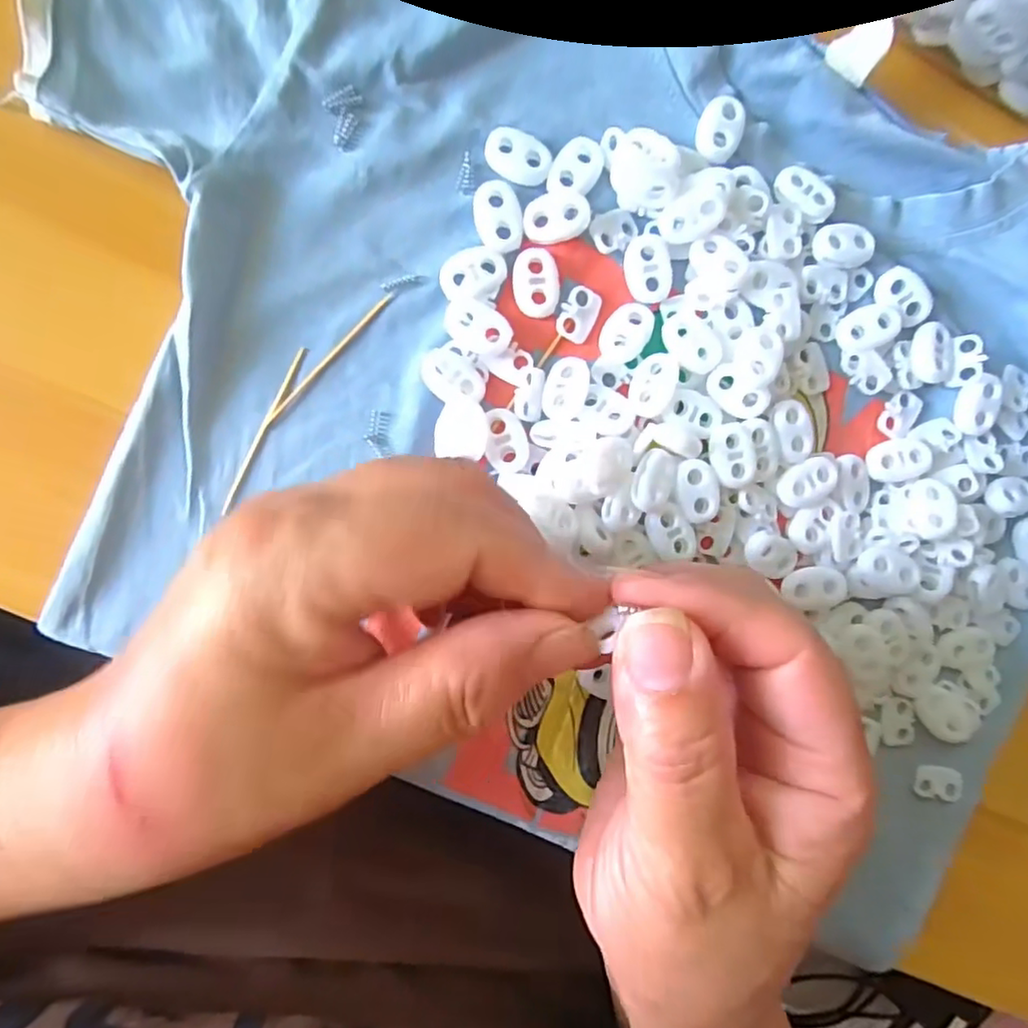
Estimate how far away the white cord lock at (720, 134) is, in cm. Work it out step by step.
Edge pixels: (733, 97), (707, 161)
True span ~ 2.4 cm
Span in pixels = sqrt((733 - 707)**2 + (161 - 97)**2) = 69 px
Focal length ~ 630 px
Depth = focal length * true span / span in pixels = 630 * 2.4 / 69 = 21.9 cm
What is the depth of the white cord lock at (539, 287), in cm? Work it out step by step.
Edge pixels: (536, 247), (536, 318)
True span ~ 2.4 cm
Span in pixels = 318 - 247 = 71 px
Depth = focal length * true span / span in pixels = 630 * 2.4 / 71 = 21.3 cm
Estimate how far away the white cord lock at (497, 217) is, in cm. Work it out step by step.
Edge pixels: (492, 180), (503, 254)
True span ~ 2.5 cm
Span in pixels = sqrt((503 - 492)**2 + (254 - 180)**2) = 75 px
Depth = focal length * true span / span in pixels = 630 * 2.5 / 75 = 21.0 cm
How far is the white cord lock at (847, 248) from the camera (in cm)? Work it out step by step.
Edge pixels: (811, 246), (875, 246)
True span ~ 2.3 cm
Span in pixels = 875 - 811 = 64 px
Depth = focal length * true span / span in pixels = 630 * 2.3 / 64 = 22.6 cm
